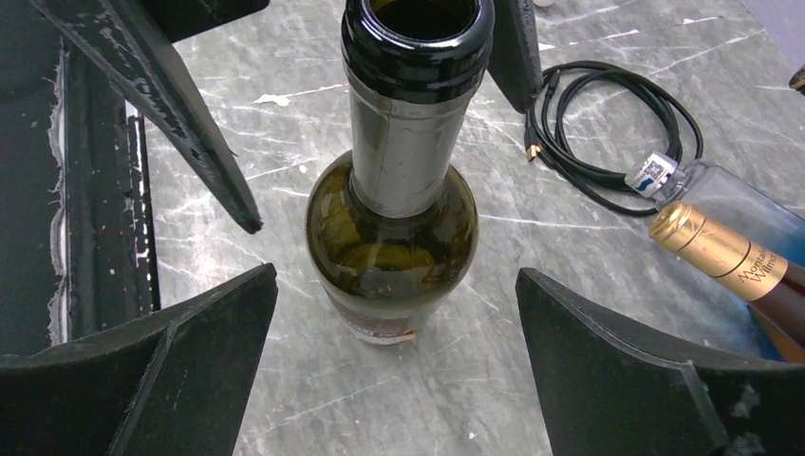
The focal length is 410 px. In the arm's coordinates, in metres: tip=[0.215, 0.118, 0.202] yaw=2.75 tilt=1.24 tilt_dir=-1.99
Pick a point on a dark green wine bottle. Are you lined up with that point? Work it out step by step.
Dark green wine bottle: pixel (392, 214)
Going straight down, the gripper lands at: (393, 279)
Offset right in the image ≈ -0.002 m
Offset up in the image ≈ 0.014 m
Image right, in the arm's axes = (cos(yaw), sin(yaw)) = (cos(2.75), sin(2.75)) = (-0.924, 0.382)
Image up, in the arm's axes = (-sin(yaw), cos(yaw)) = (-0.382, -0.924)
Move = offset right × image right + offset up × image up = -0.002 × (-0.924, 0.382) + 0.014 × (-0.382, -0.924) = (-0.004, -0.014) m
Target = tip + move = (0.215, 0.118) + (-0.004, -0.014) = (0.211, 0.104) m
Length of the move = √((-0.004)² + (-0.014)²) = 0.015 m
Lined up (within 0.02 m)? 0.015 < 0.02, so yes
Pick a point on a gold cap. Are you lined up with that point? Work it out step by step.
Gold cap: pixel (688, 235)
Going straight down, the gripper lands at: (393, 279)
Offset right in the image ≈ 0.168 m
Offset up in the image ≈ 0.041 m
Image right, in the arm's axes = (cos(yaw), sin(yaw)) = (cos(2.75), sin(2.75)) = (-0.924, 0.382)
Image up, in the arm's axes = (-sin(yaw), cos(yaw)) = (-0.382, -0.924)
Move = offset right × image right + offset up × image up = 0.168 × (-0.924, 0.382) + 0.041 × (-0.382, -0.924) = (-0.171, 0.026) m
Target = tip + move = (0.215, 0.118) + (-0.171, 0.026) = (0.044, 0.144) m
Length of the move = √((-0.171)² + 0.026²) = 0.173 m
Lined up (within 0.02 m)? 0.173 ≥ 0.02, so no
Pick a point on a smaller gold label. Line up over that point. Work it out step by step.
Smaller gold label: pixel (753, 279)
Going straight down, the gripper lands at: (393, 279)
Offset right in the image ≈ 0.197 m
Offset up in the image ≈ 0.015 m
Image right, in the arm's axes = (cos(yaw), sin(yaw)) = (cos(2.75), sin(2.75)) = (-0.924, 0.382)
Image up, in the arm's axes = (-sin(yaw), cos(yaw)) = (-0.382, -0.924)
Move = offset right × image right + offset up × image up = 0.197 × (-0.924, 0.382) + 0.015 × (-0.382, -0.924) = (-0.188, 0.061) m
Target = tip + move = (0.215, 0.118) + (-0.188, 0.061) = (0.027, 0.179) m
Length of the move = √((-0.188)² + 0.061²) = 0.198 m
Already lined up (within 0.02 m)? 0.198 ≥ 0.02, so no
